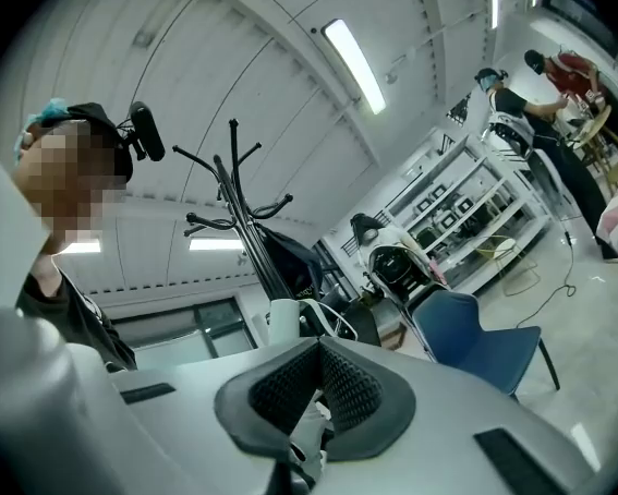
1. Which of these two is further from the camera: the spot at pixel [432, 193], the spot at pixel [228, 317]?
the spot at pixel [228, 317]
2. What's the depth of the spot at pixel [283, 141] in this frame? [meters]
1.78 meters
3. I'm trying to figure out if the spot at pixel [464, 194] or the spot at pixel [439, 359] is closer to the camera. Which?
the spot at pixel [439, 359]
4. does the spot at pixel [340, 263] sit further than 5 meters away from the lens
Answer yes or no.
yes
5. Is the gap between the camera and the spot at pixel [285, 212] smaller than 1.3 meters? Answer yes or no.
no
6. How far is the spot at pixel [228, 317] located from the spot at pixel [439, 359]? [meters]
3.76 meters
